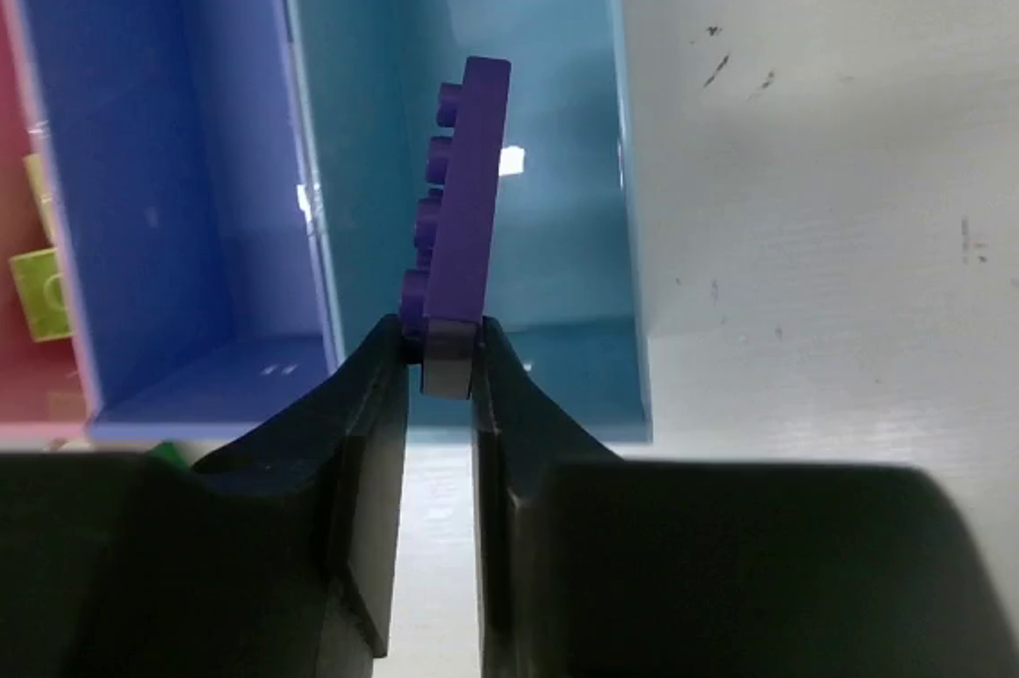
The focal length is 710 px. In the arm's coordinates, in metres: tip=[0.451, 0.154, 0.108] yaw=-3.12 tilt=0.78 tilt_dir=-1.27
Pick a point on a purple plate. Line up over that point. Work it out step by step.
Purple plate: at (461, 205)
Spot straight below the gripper: (520, 270)
Gap right in the image ≈ 0.009 m (measured parallel to the ground, though from here the point appears left of the landing spot)
Gap up in the image ≈ 0.029 m
Image right, in the arm's axes = (cos(yaw), sin(yaw)) = (cos(-3.12), sin(-3.12)) = (-1.000, -0.022)
Image up, in the arm's axes = (-sin(yaw), cos(yaw)) = (0.022, -1.000)
Move = gap right · image right + gap up · image up = 0.009 · (-1.000, -0.022) + 0.029 · (0.022, -1.000) = (-0.008, -0.029) m
New position = tip + move = (0.451, 0.154) + (-0.008, -0.029) = (0.443, 0.125) m
Distance to move = √((-0.008)² + (-0.029)²) = 0.030 m
Lined up already (within 0.02 m)? 0.030 ≥ 0.02, so no
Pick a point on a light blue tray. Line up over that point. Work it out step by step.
Light blue tray: at (540, 34)
Spot straight below the gripper: (520, 270)
Gap right in the image ≈ 0.006 m
Gap up in the image ≈ 0.075 m
Image right, in the arm's axes = (cos(yaw), sin(yaw)) = (cos(-3.12), sin(-3.12)) = (-1.000, -0.022)
Image up, in the arm's axes = (-sin(yaw), cos(yaw)) = (0.022, -1.000)
Move = gap right · image right + gap up · image up = 0.006 · (-1.000, -0.022) + 0.075 · (0.022, -1.000) = (-0.004, -0.075) m
New position = tip + move = (0.451, 0.154) + (-0.004, -0.075) = (0.447, 0.079) m
Distance to move = √((-0.004)² + (-0.075)²) = 0.075 m
Lined up already (within 0.02 m)? 0.075 ≥ 0.02, so no
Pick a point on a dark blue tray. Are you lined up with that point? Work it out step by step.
Dark blue tray: at (148, 52)
Spot straight below the gripper: (520, 270)
Gap right in the image ≈ -0.113 m
Gap up in the image ≈ 0.069 m
Image right, in the arm's axes = (cos(yaw), sin(yaw)) = (cos(-3.12), sin(-3.12)) = (-1.000, -0.022)
Image up, in the arm's axes = (-sin(yaw), cos(yaw)) = (0.022, -1.000)
Move = gap right · image right + gap up · image up = -0.113 · (-1.000, -0.022) + 0.069 · (0.022, -1.000) = (0.115, -0.067) m
New position = tip + move = (0.451, 0.154) + (0.115, -0.067) = (0.566, 0.087) m
Distance to move = √(0.115² + (-0.067)²) = 0.133 m
Lined up (within 0.02 m)? 0.133 ≥ 0.02, so no
